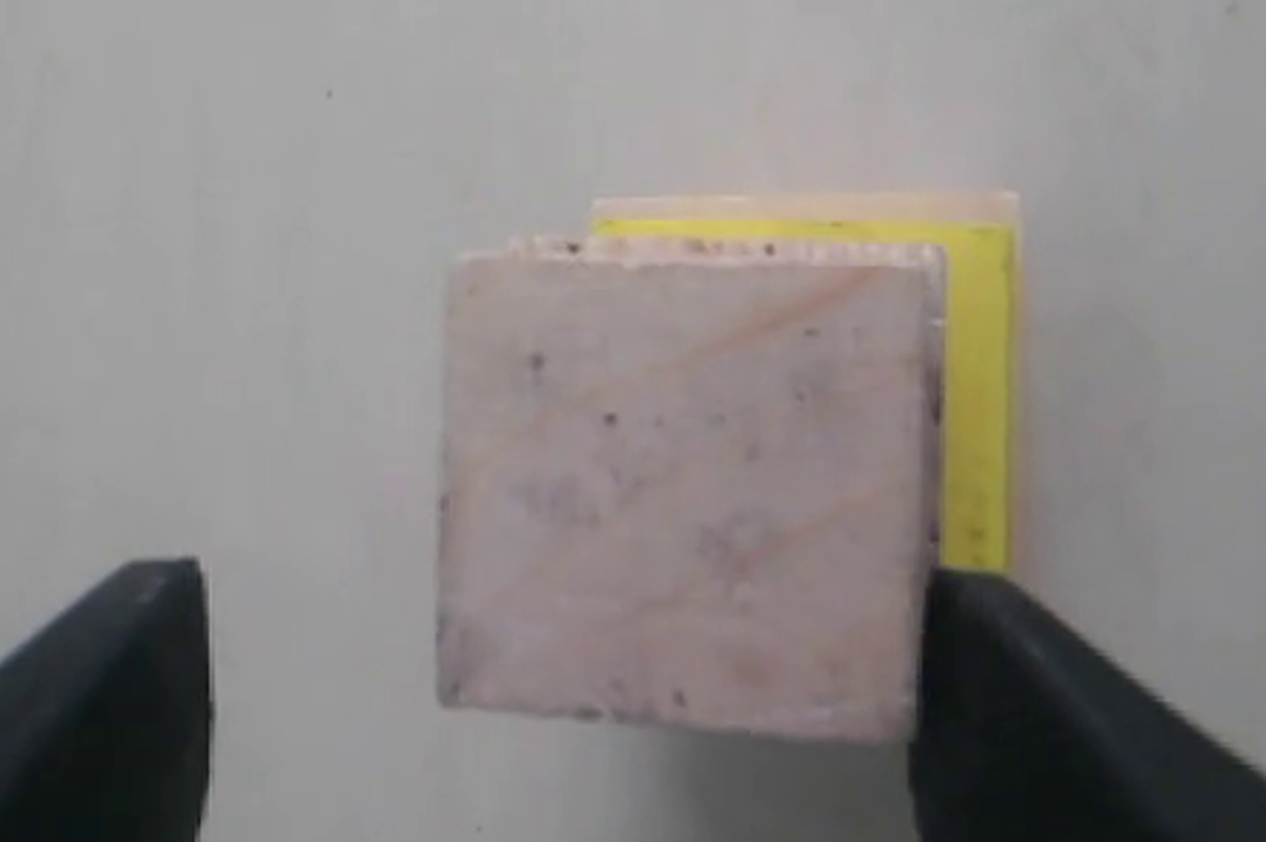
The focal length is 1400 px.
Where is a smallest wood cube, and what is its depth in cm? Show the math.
Pixel: (691, 456)
Edges: (442, 479), (934, 494)
Apparent span = sqrt((934 - 442)^2 + (494 - 479)^2) = 492 px
Physical span: about 4.1 cm
Distance from the camera = focal length * physical span / apparent span = 1400 * 4.1 / 492 = 11.7 cm
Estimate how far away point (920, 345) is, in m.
0.113
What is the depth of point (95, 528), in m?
0.386
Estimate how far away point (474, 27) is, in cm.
36.3
